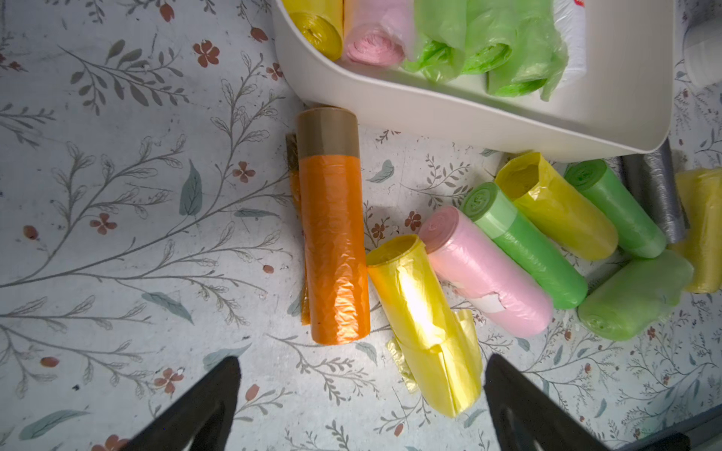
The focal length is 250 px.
**I'm curious how wide the orange roll at 334,241 is. Answer in m.**
0.042

**What's the distance from my viewpoint to the orange roll at 334,241 in m?**
0.165

**Give me the range from the camera to the yellow roll at 422,313. Answer in m.**
0.178

**distance from camera to the pink roll at 485,273 in m?**
0.197

